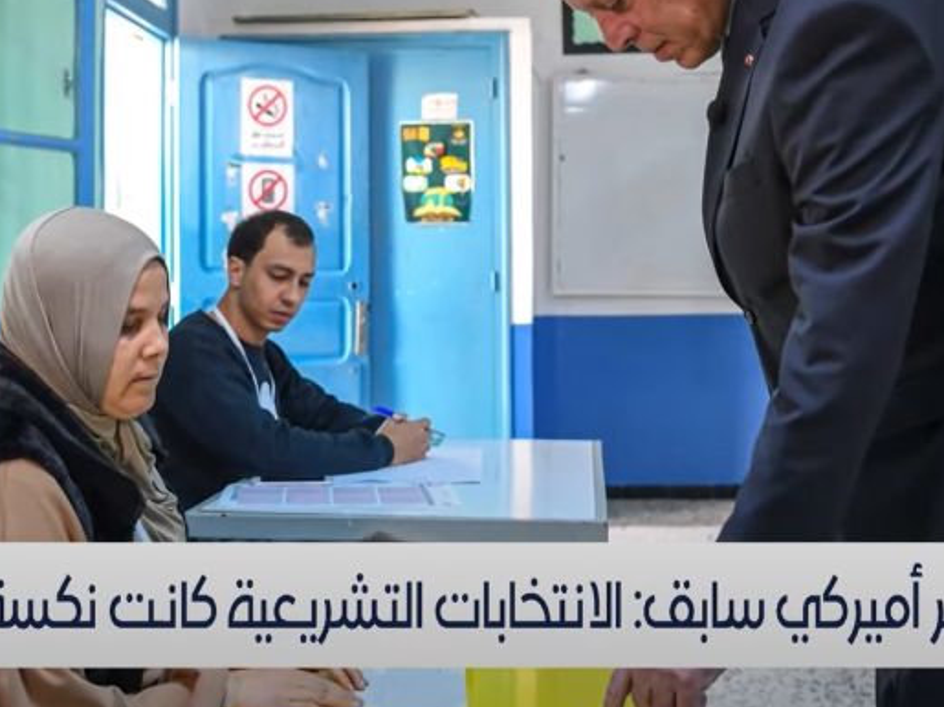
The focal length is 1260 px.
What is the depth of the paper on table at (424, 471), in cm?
201.6
